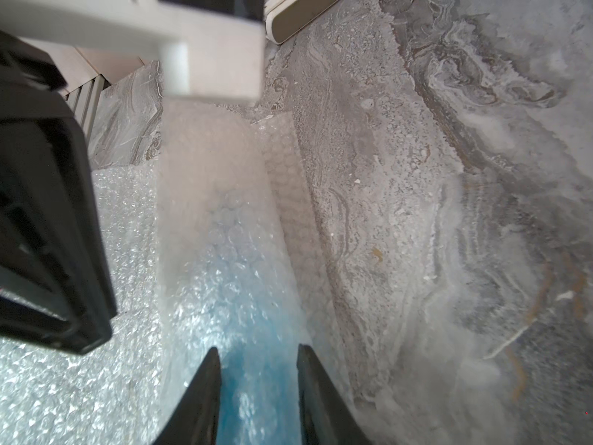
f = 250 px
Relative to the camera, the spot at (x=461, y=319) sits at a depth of 13.8 centimetres.
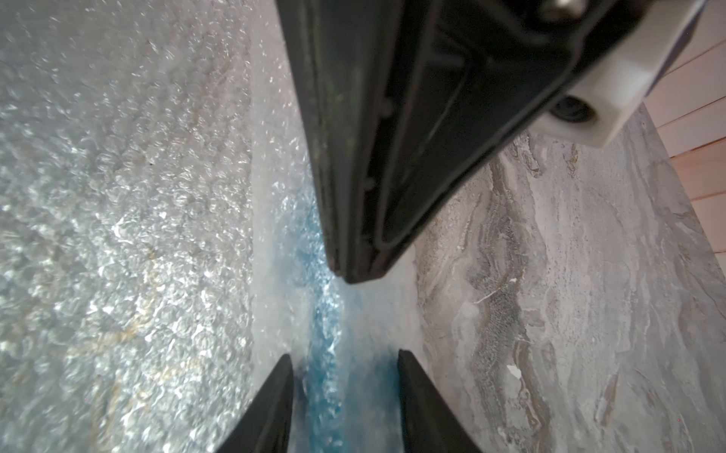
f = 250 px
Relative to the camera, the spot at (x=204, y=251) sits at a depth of 14.0 centimetres.
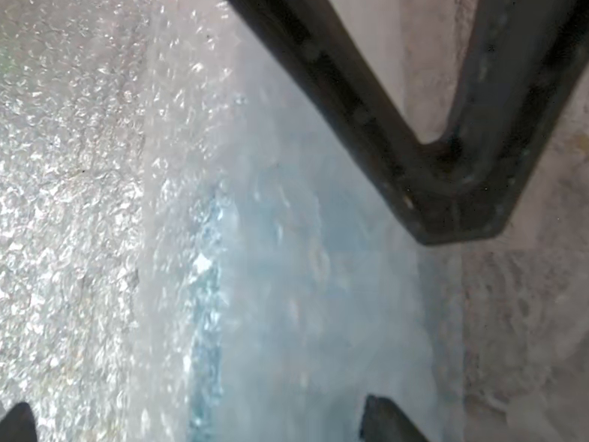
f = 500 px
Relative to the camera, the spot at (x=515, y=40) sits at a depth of 7.3 centimetres.
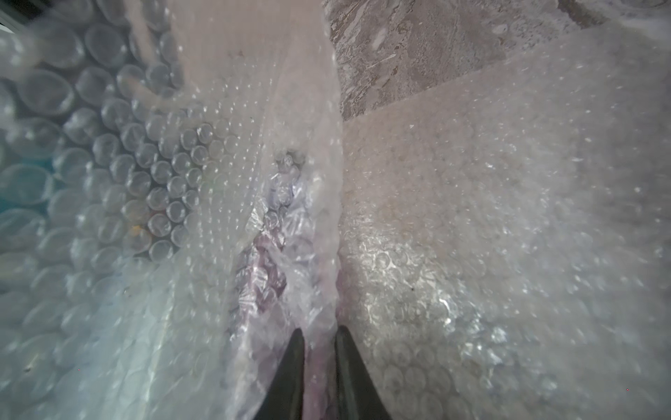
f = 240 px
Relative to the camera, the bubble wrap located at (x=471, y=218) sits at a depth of 13.5 centimetres.
